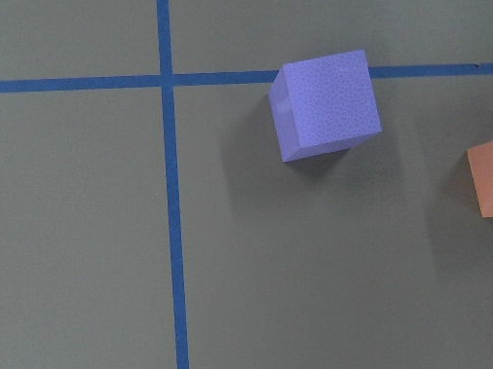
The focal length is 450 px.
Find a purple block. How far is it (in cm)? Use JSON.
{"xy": [323, 106], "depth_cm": 32.2}
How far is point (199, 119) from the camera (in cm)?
37.6
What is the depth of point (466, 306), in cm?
38.5
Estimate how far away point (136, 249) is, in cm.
37.2
